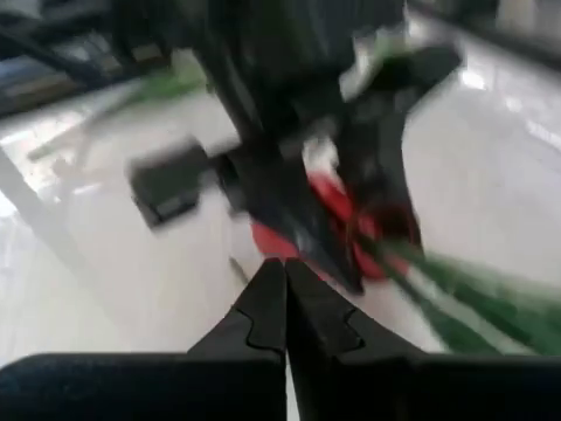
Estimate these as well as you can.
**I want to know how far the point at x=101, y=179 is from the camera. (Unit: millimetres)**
390 mm.

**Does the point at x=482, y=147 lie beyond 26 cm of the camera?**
Yes.

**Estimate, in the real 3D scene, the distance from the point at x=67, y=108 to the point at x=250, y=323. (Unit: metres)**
0.603 m.

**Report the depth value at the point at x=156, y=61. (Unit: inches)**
23.0 in.

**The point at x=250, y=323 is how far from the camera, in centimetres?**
6.6 cm.

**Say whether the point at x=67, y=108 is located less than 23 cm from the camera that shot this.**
No.

